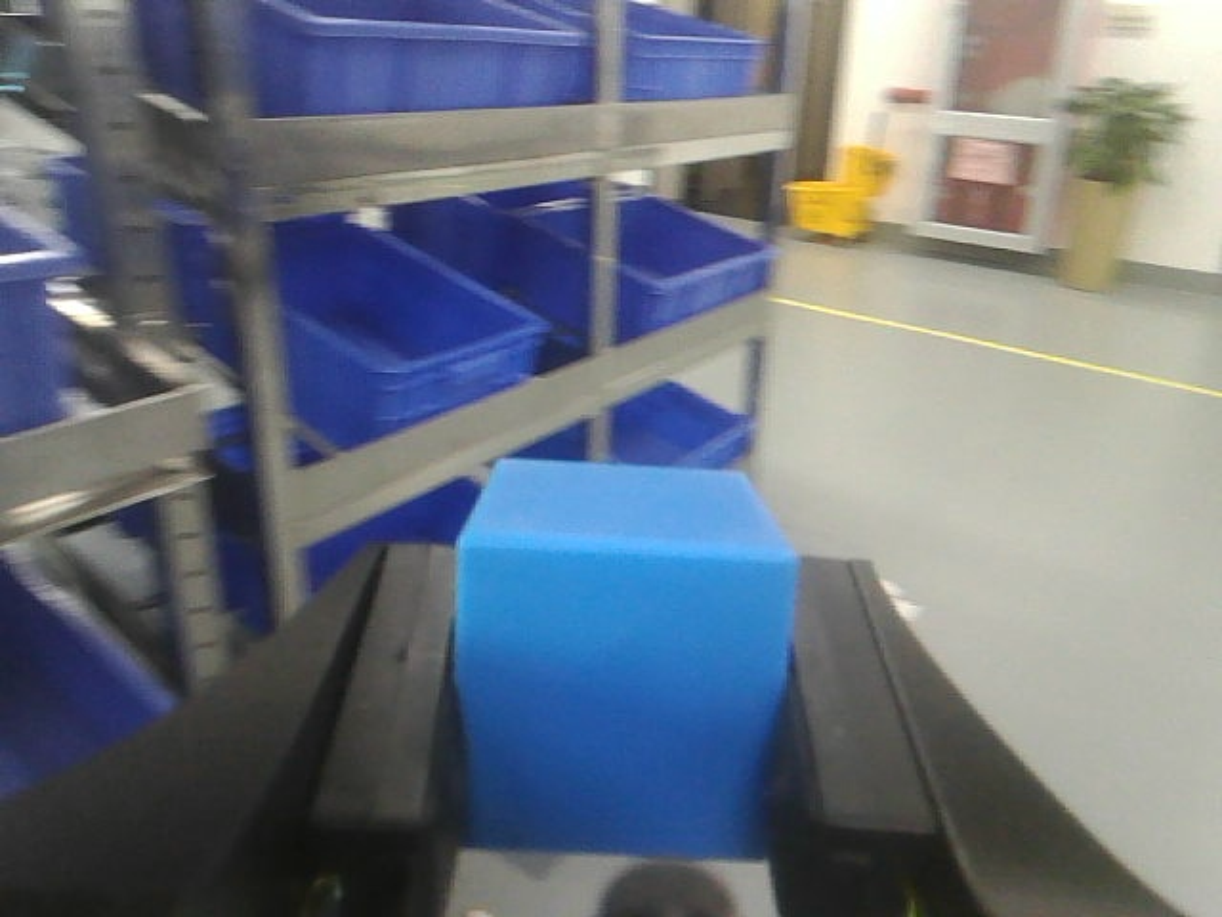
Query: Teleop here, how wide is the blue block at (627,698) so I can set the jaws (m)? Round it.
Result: 0.03 metres
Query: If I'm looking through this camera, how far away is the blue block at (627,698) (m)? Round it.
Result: 0.09 metres
